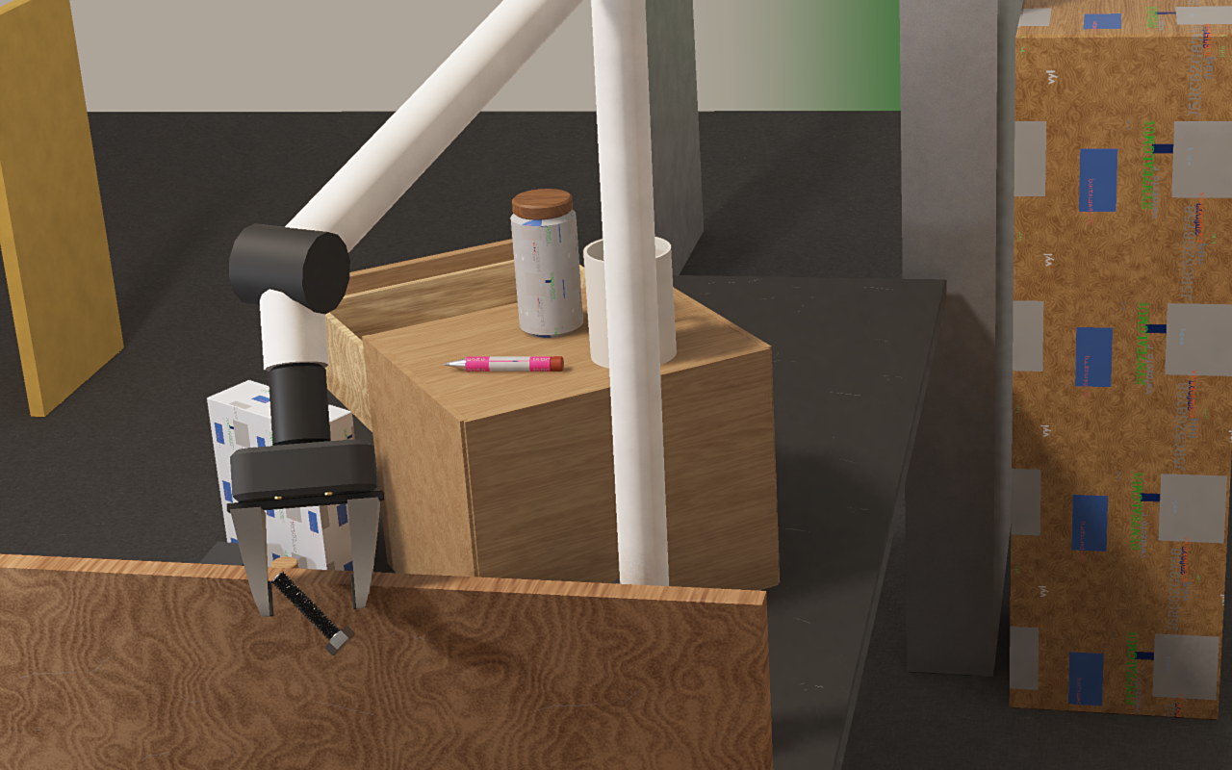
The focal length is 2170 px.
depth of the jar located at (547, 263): 2.2m.
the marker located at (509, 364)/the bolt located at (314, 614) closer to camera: The bolt.
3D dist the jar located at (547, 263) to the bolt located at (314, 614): 0.8m.
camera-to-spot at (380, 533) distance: 2.4m.
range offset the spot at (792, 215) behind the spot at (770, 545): 3.3m.
